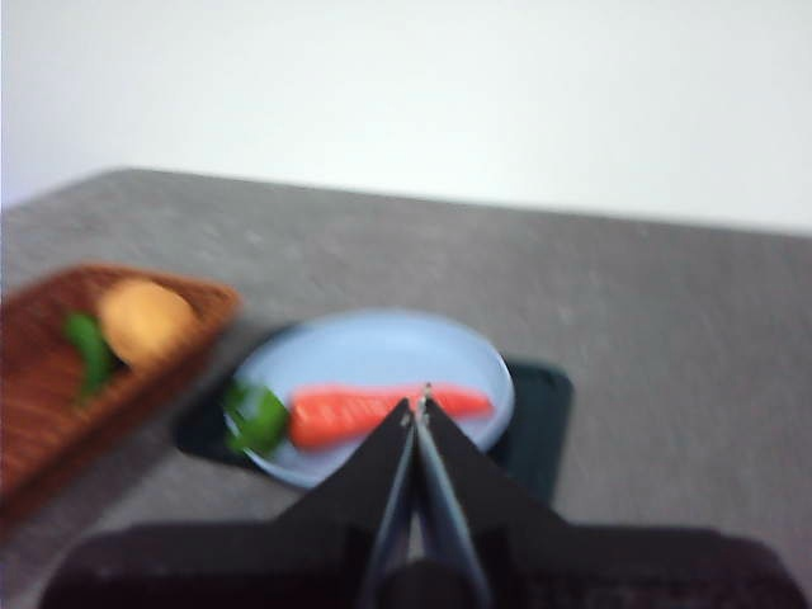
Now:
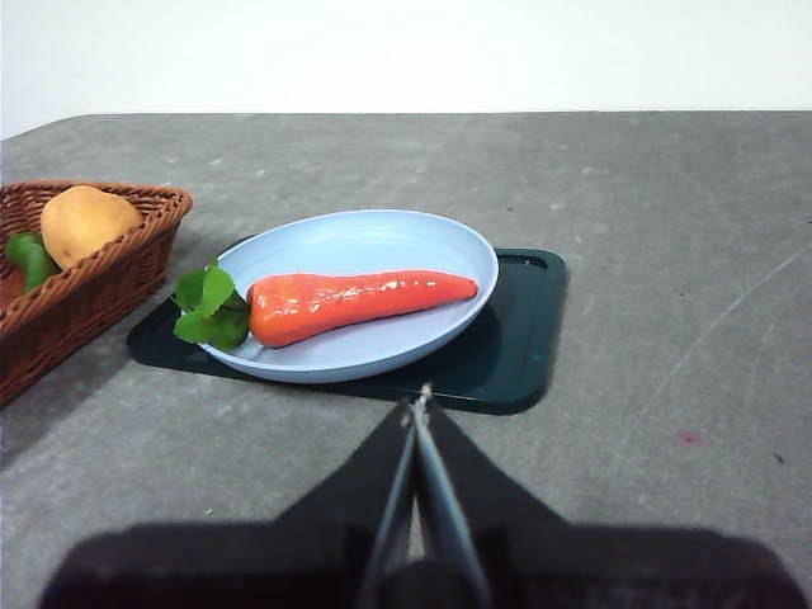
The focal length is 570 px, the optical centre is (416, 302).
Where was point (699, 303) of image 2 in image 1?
[690, 433]
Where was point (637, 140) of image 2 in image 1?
[643, 247]
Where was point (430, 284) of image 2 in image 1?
[450, 400]
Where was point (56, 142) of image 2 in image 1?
[102, 201]
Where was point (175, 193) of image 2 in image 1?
[224, 291]
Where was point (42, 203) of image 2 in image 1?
[101, 287]
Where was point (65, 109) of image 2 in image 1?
[110, 165]
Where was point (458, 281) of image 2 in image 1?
[475, 397]
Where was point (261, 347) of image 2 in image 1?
[295, 448]
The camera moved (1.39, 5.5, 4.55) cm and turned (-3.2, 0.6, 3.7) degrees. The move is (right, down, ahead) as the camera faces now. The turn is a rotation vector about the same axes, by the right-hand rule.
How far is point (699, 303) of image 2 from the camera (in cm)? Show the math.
Match in image 1: (690, 433)
Lens distortion: small
With the camera's turn undone = (690, 433) rotated by (3.2, -0.6, -3.7) degrees = (687, 382)
Shift in y = 382 - 303 = 79 px
Pixels from centre = 382 - 302 = 80 px
Depth = (focal length × move down - pixels from centre × move ahead) / shift = (570 × 5.5 - 80 × 4.55) / 79 = (3135 - 364) / 79 = 2771 / 79 = 35.1 cm
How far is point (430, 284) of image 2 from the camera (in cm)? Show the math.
Match in image 1: (450, 400)
Lens distortion: small
With the camera's turn undone = (450, 400) rotated by (3.2, -0.6, -3.7) degrees = (449, 365)
Shift in y = 365 - 284 = 81 px
Pixels from centre = 365 - 302 = 63 px
Depth = (focal length × move down - pixels from centre × move ahead) / shift = (570 × 5.5 - 63 × 4.55) / 81 = (3135 - 286.65) / 81 = 2848.35 / 81 = 35.2 cm
